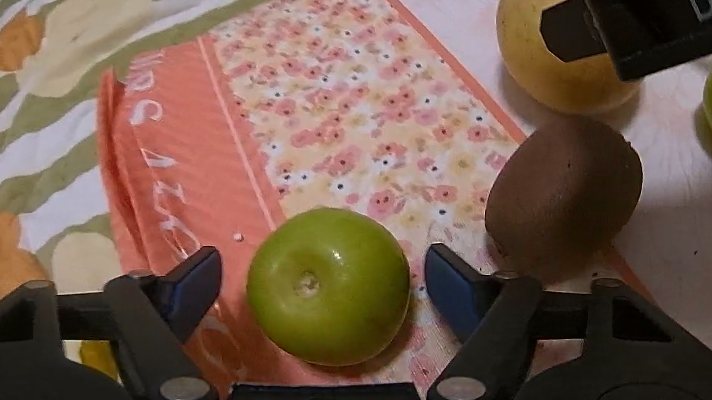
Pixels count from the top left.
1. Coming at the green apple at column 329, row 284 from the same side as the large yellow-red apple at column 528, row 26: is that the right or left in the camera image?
right
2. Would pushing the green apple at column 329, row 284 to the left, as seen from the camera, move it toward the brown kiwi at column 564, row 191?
no
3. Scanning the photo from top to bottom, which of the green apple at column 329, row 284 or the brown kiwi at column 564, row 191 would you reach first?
the brown kiwi
